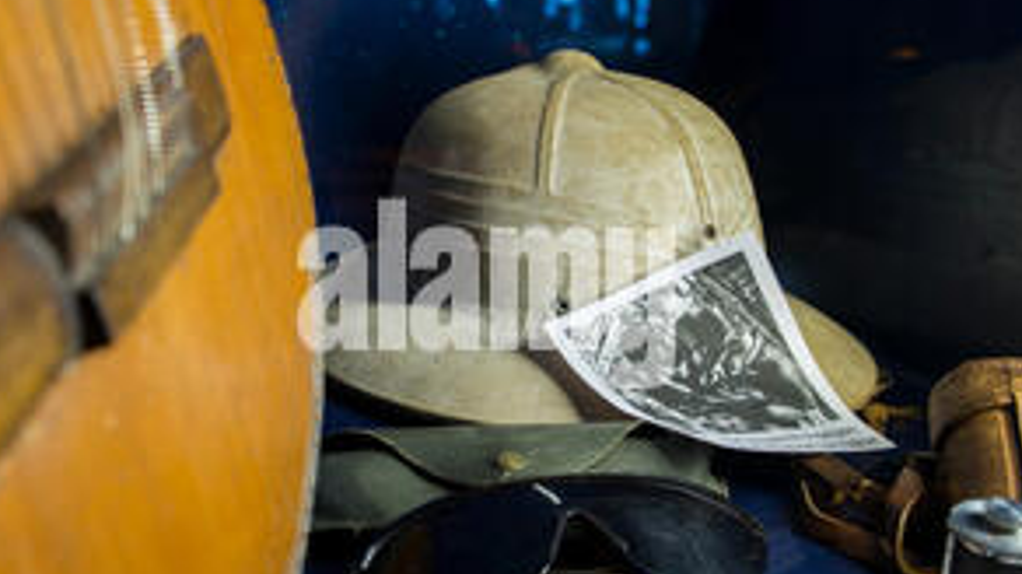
(1) At what distance from the camera does the black and white photograph near <712, 358> appear in mm?
Solution: Around 713 mm.
(2) What's the grasp width for the black and white photograph near <712, 358> in mm?
Solution: Around 90 mm.
(3) Length of the black and white photograph near <712, 358> in mm?
Solution: Around 150 mm.
(4) Quick one: the sunglasses lens near <460, 554> or the tan pith helmet near <586, 194>, which is farther out from the camera?
Solution: The tan pith helmet.
